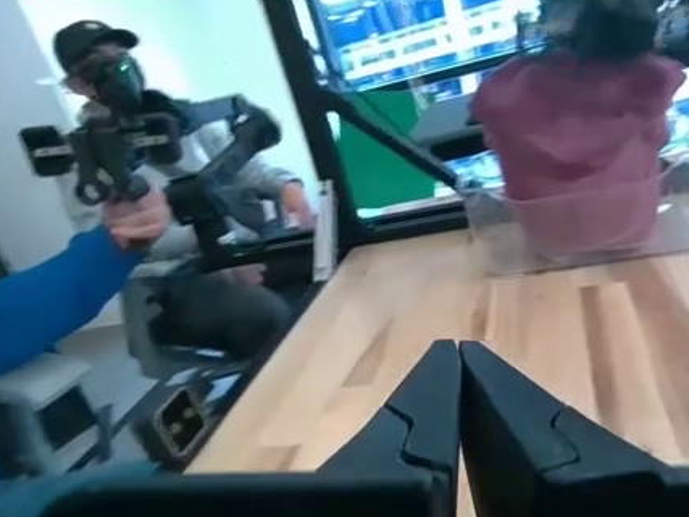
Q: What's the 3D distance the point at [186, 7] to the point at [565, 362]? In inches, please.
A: 87.5 in
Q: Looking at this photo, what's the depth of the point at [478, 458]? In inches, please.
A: 3.3 in
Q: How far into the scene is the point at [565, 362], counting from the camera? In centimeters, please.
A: 39.7 cm
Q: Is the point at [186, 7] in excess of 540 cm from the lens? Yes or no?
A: no
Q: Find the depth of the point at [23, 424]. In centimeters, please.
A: 85.7 cm
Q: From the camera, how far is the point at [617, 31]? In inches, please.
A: 17.3 in
